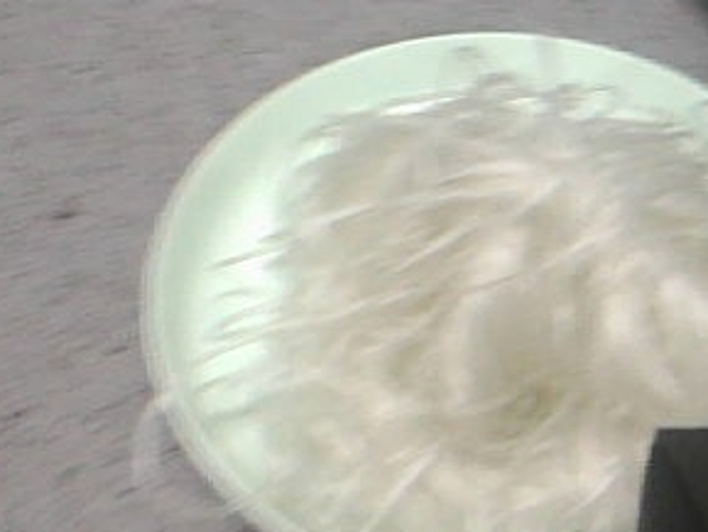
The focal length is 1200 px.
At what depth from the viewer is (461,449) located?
276 mm

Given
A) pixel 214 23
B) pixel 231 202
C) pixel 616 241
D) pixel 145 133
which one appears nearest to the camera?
pixel 616 241

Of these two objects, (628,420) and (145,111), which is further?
(145,111)

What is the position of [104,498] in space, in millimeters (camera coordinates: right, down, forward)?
(-64, 59, 307)

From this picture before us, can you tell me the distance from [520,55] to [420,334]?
138 mm

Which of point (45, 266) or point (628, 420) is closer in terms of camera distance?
point (628, 420)

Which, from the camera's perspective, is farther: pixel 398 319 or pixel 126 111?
pixel 126 111

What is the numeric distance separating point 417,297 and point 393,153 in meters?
0.033

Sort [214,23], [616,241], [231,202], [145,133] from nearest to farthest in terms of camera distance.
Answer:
[616,241], [231,202], [145,133], [214,23]

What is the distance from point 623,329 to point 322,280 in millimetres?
69

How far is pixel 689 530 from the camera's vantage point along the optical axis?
9.8 centimetres

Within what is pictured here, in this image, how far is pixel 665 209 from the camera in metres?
0.260

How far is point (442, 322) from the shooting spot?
0.882ft

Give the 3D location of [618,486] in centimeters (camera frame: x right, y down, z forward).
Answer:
(6.1, 5.1, 28.2)

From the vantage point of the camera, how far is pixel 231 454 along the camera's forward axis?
0.963 ft

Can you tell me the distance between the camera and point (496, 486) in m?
0.277

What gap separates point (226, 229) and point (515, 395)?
11.0 cm

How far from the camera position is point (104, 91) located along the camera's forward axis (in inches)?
15.88

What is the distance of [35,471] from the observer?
0.312m

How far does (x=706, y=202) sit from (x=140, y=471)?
0.509 feet

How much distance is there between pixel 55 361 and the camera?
0.334m

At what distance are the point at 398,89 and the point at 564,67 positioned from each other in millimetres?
52

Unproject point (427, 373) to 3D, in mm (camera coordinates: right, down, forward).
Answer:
(17, 25, 276)
